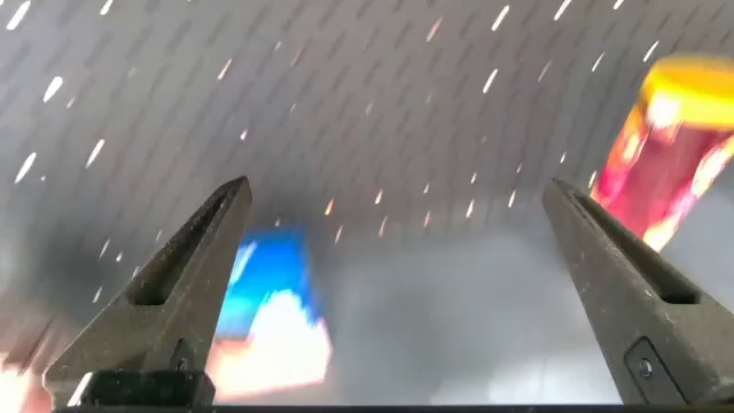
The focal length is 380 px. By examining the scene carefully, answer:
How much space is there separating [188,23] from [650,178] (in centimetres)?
26.6

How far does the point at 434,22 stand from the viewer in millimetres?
212

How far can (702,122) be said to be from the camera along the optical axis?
0.182 m

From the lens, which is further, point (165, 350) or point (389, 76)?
point (389, 76)

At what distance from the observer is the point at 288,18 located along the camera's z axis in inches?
7.75

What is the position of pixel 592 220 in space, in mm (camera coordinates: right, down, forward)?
(59, 3, 97)

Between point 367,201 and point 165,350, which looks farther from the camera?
point 367,201

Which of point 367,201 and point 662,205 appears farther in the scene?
point 367,201

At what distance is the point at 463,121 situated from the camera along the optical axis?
0.886 feet

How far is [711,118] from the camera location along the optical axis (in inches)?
7.13

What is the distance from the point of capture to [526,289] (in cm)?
37.7

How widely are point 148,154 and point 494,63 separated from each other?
0.744ft

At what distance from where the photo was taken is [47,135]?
0.224 m

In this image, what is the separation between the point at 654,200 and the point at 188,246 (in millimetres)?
232

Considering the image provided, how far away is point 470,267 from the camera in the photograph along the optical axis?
387 millimetres

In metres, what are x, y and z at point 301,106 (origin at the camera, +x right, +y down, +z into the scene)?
(-0.039, -0.062, 0.219)

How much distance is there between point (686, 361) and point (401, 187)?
233mm
